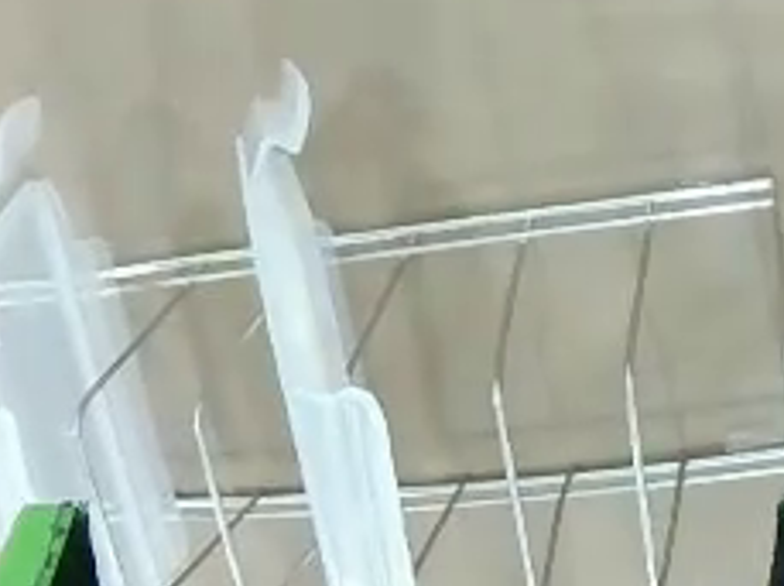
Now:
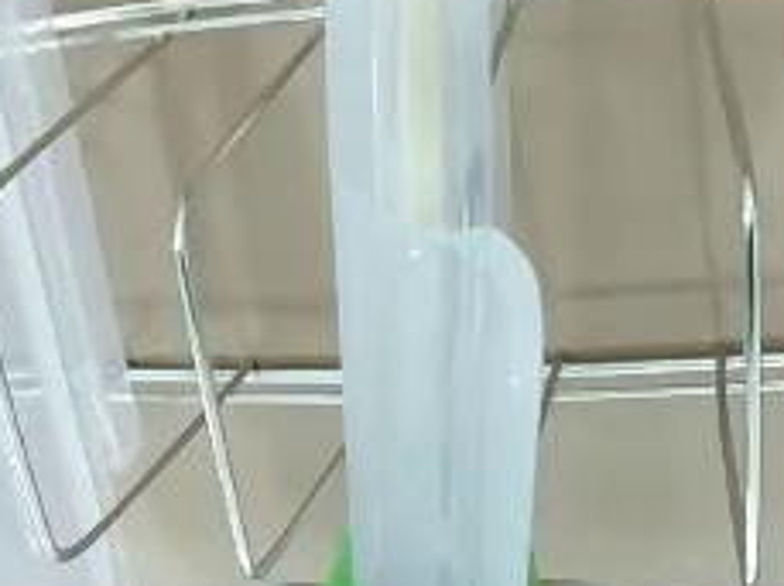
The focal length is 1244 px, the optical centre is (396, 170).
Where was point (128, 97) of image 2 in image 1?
[169, 323]
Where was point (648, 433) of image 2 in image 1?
[530, 528]
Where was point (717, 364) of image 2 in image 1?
[563, 479]
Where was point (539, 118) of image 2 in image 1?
[433, 326]
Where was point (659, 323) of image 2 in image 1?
[526, 455]
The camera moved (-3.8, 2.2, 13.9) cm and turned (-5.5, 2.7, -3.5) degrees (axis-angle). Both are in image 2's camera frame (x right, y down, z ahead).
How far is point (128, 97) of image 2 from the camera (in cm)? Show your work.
In image 1: (169, 323)
Lens distortion: small
Corrected for the turn = (169, 323) rotated by (5.5, -2.7, 3.5) degrees = (104, 188)
Disparity in y = 188 - 97 = 91 px
Pixels from centre = 188 - 170 = 18 px
Depth = (focal length * move down - pixels from centre * move ahead) / disparity = (1244 * 2.2 - 18 * 13.9) / 91 = (2736.8 - 250.2) / 91 = 2486.6 / 91 = 27.3 cm
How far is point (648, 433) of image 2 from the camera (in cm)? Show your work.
In image 1: (530, 528)
Lens distortion: too large to triangulate
Depth: about 27.8 cm
